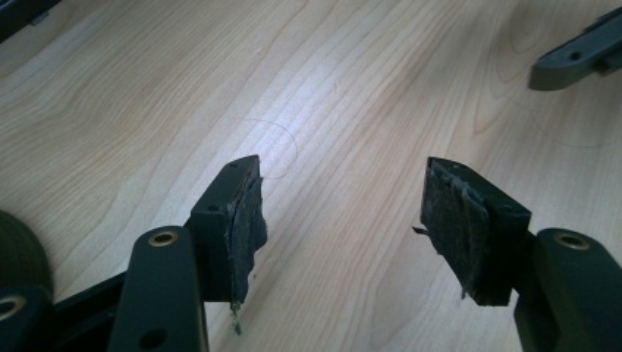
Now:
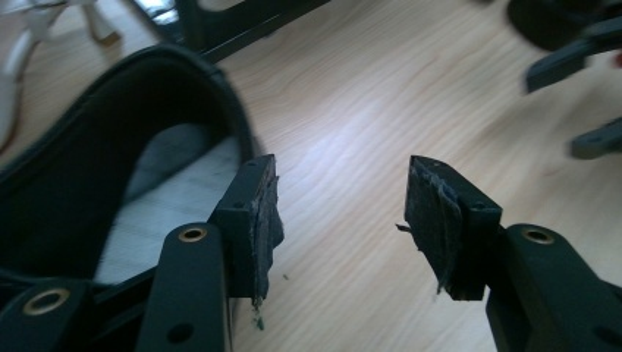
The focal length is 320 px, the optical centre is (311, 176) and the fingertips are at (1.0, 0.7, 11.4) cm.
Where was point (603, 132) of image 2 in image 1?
[583, 42]
